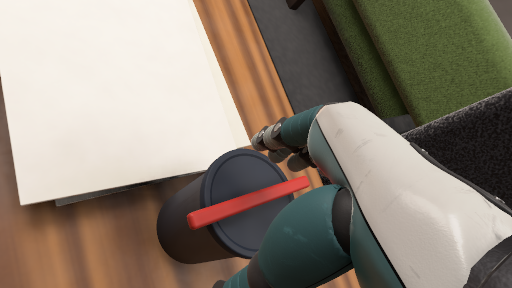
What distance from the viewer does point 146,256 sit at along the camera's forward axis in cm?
31.1

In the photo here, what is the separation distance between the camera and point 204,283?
0.334 metres

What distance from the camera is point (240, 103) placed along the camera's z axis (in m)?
0.472

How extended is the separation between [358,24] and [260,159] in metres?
1.807

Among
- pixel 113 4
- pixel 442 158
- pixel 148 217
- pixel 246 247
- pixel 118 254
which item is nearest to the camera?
pixel 246 247

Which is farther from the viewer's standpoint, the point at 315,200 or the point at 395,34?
the point at 395,34

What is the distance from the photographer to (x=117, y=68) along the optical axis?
1.120 feet

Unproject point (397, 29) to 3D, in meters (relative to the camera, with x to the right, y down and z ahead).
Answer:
(0.718, -0.581, 1.521)

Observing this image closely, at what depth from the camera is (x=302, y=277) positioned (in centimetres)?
10.3

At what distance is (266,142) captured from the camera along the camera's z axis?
7.81 inches

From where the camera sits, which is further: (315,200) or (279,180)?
(279,180)

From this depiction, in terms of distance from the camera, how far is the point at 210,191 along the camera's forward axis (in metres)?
0.234

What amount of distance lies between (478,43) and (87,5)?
4.943 feet

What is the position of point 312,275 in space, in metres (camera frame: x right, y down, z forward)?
(0.019, 0.044, 0.101)

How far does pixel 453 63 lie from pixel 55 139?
1.576 meters

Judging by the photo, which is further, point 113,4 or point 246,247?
point 113,4

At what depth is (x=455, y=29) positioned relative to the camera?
133.9cm

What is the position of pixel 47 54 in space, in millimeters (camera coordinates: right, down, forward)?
(-210, -90, 302)

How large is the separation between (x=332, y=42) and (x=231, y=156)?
2.360 meters

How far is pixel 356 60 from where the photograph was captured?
1849 mm

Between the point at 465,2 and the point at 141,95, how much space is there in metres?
1.522

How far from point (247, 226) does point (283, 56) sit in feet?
5.831

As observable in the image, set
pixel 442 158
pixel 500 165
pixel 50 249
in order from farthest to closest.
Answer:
1. pixel 442 158
2. pixel 500 165
3. pixel 50 249
